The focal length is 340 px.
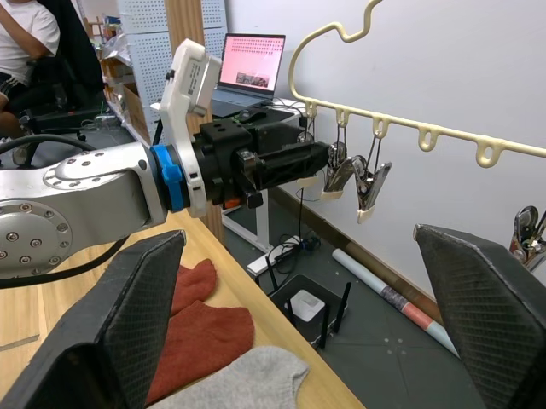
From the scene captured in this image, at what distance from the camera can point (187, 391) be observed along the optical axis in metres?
0.31

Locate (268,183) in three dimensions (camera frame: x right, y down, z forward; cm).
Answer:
(-0.4, -1.4, 24.8)

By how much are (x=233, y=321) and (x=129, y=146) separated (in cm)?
24.6

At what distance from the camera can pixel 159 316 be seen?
0.262ft

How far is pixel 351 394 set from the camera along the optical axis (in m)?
0.32

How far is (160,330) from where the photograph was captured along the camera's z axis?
81mm

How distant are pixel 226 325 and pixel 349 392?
147 mm

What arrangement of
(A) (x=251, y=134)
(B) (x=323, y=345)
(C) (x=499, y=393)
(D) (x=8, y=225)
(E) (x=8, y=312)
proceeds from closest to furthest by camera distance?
(C) (x=499, y=393), (D) (x=8, y=225), (A) (x=251, y=134), (E) (x=8, y=312), (B) (x=323, y=345)

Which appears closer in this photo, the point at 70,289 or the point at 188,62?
the point at 188,62

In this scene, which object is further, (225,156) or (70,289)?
(70,289)

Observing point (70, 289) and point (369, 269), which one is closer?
point (70, 289)

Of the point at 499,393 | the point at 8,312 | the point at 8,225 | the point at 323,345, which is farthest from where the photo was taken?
the point at 323,345

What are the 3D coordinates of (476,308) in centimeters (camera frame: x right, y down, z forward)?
(4.6, 2.4, 7.4)

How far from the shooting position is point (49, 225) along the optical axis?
0.19 m

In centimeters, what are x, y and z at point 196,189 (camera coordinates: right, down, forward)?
(-5.3, -0.8, 22.8)

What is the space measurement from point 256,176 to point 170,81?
3.33 inches

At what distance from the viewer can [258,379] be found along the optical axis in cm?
33.0

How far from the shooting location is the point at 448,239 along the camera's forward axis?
9.1cm

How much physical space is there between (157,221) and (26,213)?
2.90 inches

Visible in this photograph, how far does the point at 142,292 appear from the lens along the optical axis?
72 mm

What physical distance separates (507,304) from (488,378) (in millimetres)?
19

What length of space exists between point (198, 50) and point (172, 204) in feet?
0.33

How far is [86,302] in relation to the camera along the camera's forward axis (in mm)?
65
